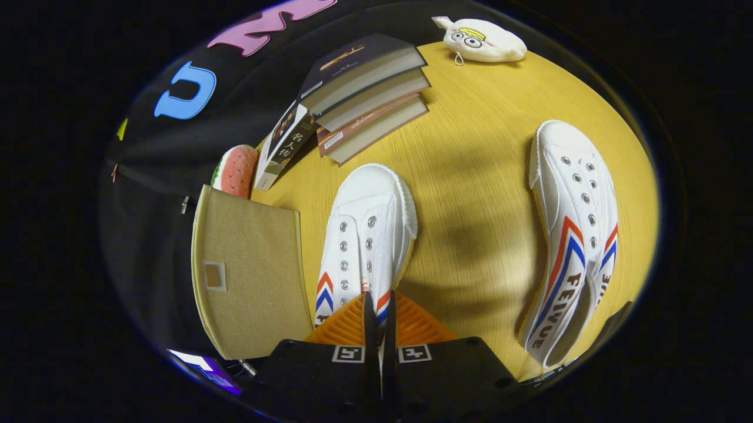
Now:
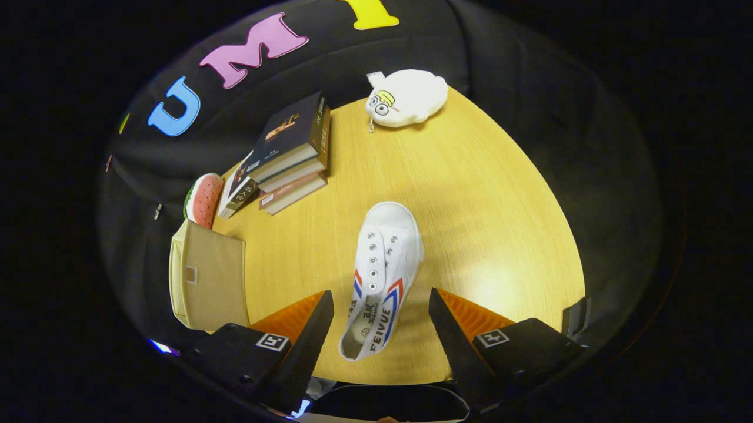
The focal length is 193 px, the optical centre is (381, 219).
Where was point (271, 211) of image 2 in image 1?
[339, 158]
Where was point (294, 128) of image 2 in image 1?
[368, 49]
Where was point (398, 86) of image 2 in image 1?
[479, 25]
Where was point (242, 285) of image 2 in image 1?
[299, 275]
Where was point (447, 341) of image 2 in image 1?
on the gripper
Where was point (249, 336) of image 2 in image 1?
on the gripper
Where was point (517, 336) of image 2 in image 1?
on the gripper
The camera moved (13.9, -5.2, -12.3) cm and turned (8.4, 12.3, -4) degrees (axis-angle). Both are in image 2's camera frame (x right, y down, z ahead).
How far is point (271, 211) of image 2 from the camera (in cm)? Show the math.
Same point in image 1: (339, 158)
Lens distortion: too large to triangulate
Depth ≈ 40.2 cm
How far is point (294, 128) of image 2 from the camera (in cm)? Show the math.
Same point in image 1: (368, 49)
Lens distortion: too large to triangulate
Depth ≈ 32.3 cm
